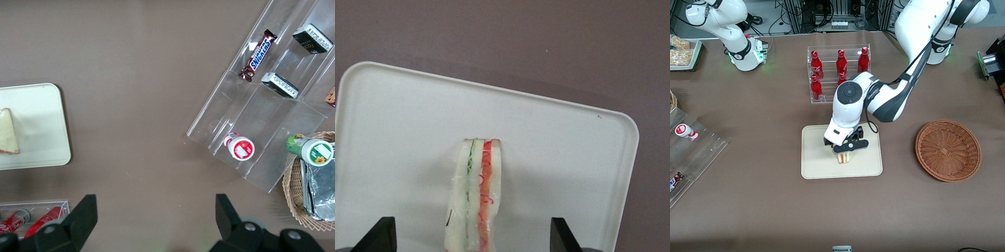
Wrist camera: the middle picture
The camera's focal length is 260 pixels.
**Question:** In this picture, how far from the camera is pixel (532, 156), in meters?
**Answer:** I'd estimate 0.34 m.

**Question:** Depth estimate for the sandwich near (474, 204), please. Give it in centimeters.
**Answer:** The depth is 30 cm.

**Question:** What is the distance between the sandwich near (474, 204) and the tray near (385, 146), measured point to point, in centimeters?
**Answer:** About 13 cm.

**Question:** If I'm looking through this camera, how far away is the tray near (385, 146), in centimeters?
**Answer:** Maybe 32 cm.

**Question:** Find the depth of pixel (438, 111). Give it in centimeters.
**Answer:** 32 cm, roughly.

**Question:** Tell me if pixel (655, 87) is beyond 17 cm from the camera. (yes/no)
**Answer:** yes

